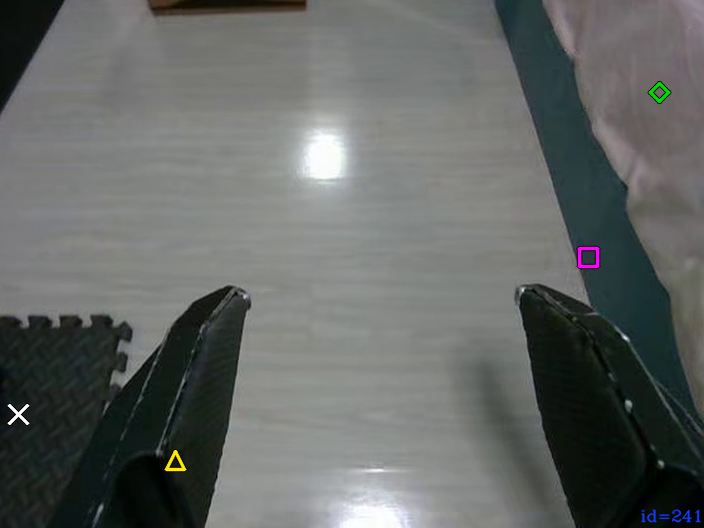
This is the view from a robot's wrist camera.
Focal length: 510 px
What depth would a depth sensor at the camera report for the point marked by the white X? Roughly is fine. The point marked by the white X sits about 33 inches away.
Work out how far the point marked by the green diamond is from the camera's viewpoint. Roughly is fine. Estimated at 27 inches.
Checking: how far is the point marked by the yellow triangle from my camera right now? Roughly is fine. I'd say 3 inches.
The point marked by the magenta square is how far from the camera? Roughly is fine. Depth: 36 inches.
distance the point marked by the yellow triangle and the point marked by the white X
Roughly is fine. Around 37 inches, point to point.
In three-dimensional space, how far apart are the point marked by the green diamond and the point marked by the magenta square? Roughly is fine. roughly 12 inches
